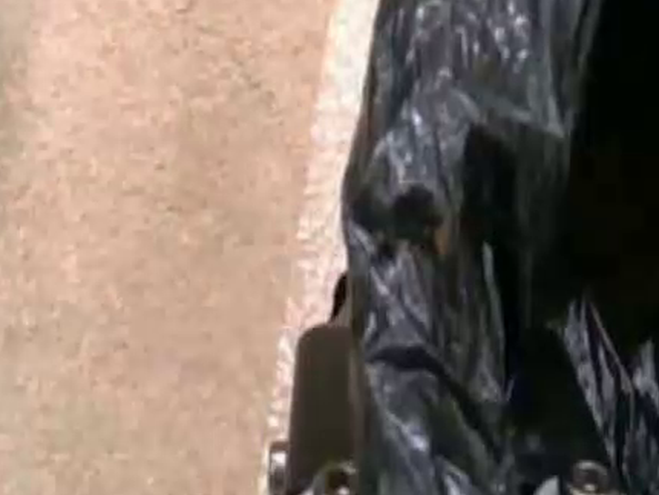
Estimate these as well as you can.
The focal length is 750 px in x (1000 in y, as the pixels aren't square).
how far is the surface at (177, 63) from the surface at (54, 140) in real life
Reply in plain English.
=> The distance separating the surface at (54, 140) and the surface at (177, 63) is roughly 2.6 inches.
Please report the distance between the lens and the surface at (98, 149). Reply in plain English.
=> The surface at (98, 149) has a depth from the camera of 14.1 inches.
Please report the distance between the lens and the surface at (134, 317). Reply in plain English.
=> From the lens, the surface at (134, 317) is about 13.2 inches away.
how far is it the surface at (134, 317) to the surface at (229, 5)
Reply in plain English.
=> distance from the surface at (134, 317) to the surface at (229, 5) is roughly 5.2 inches
How far apart, point to point, are the surface at (264, 66) and the surface at (98, 149)? Reply in plain English.
=> The vector from the surface at (264, 66) to the surface at (98, 149) has a length of 3.4 inches.
Checking: how far is the surface at (432, 448) from my camera right now? Reply in plain English.
=> The camera depth at the surface at (432, 448) is 3.7 inches.
The surface at (177, 63) is how far from the camera? Reply in plain English.
=> The surface at (177, 63) sits 14.8 inches from the camera.
Find the distance between the surface at (264, 66) and the camera. Reply in plain English.
=> The distance from the camera to the surface at (264, 66) is 15.0 inches.
